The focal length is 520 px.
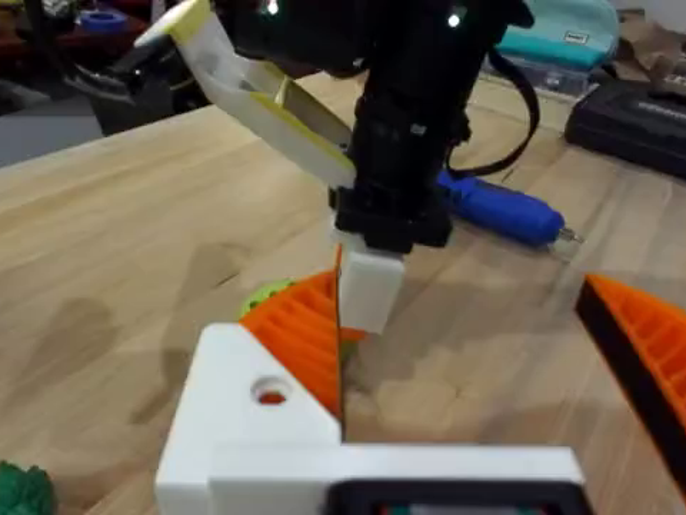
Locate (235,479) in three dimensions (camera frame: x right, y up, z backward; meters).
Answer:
(-0.018, -0.036, -0.085)

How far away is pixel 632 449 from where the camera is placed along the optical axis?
1.137 ft

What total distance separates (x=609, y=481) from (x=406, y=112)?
0.260 m

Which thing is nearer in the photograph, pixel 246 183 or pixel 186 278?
pixel 186 278

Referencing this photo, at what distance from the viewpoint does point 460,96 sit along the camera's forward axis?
257 millimetres

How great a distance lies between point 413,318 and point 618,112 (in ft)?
1.809

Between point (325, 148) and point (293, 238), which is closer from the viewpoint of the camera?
point (325, 148)

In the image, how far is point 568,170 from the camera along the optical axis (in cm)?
71.2

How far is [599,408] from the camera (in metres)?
0.373

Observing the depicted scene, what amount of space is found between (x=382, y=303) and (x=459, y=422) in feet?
0.368

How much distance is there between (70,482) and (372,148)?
0.816ft

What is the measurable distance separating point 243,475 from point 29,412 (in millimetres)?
303

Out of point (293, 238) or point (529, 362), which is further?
point (293, 238)

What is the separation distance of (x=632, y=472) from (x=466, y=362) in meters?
0.125

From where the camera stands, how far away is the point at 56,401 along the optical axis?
330 mm

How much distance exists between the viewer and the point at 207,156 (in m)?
0.639

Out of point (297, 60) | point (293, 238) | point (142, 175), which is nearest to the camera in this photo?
point (297, 60)

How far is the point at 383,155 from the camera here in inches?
10.70

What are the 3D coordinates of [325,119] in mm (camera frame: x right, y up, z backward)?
(-10, 79, -299)

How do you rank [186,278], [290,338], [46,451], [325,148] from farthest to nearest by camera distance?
[186,278] → [46,451] → [325,148] → [290,338]

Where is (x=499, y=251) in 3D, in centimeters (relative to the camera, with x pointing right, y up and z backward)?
(15.9, 0.6, -53.2)

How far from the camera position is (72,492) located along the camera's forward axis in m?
0.284

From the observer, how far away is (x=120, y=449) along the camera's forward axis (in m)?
0.308
